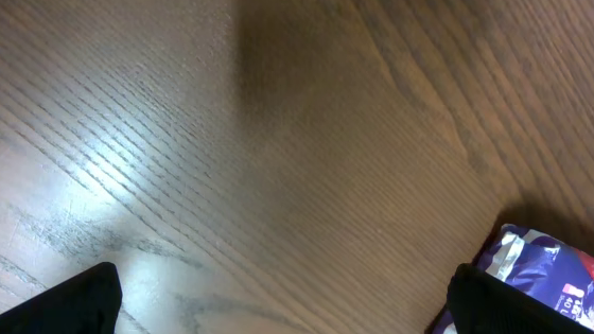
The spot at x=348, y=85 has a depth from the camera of 9.0 inches.
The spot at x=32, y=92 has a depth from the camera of 7.5 inches.
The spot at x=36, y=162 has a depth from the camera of 7.9 inches.
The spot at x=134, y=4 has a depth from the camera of 7.4 inches.
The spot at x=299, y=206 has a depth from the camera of 9.7 inches.
